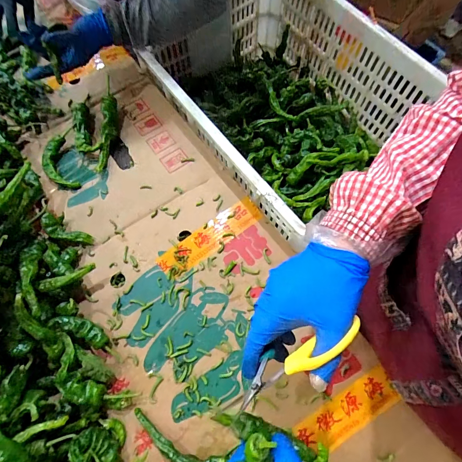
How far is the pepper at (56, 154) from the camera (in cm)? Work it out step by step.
Endpoints: (56, 135), (67, 190)
True span ≈ 10.4 cm
Apparent span = √((67 − 56)² + (190 − 135)²) = 56 px
Focal length ≈ 310 px
Depth = focal length × true span / apparent span = 310 × 10.4 / 56 = 57.6 cm
